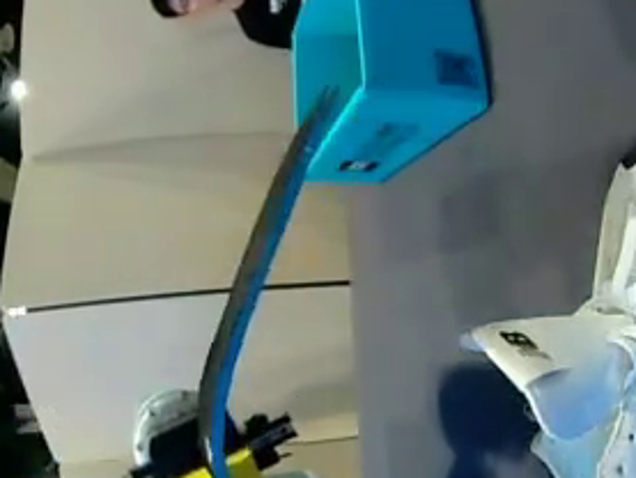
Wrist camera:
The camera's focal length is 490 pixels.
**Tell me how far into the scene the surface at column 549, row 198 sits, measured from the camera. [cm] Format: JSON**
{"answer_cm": 39.7}

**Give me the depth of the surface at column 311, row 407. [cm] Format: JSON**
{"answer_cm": 194.1}

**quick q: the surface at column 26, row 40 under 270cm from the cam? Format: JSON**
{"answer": true}

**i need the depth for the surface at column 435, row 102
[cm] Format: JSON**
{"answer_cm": 48.4}

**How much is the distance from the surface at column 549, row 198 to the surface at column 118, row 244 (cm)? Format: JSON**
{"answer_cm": 159.7}

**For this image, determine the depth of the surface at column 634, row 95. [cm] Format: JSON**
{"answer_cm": 29.0}

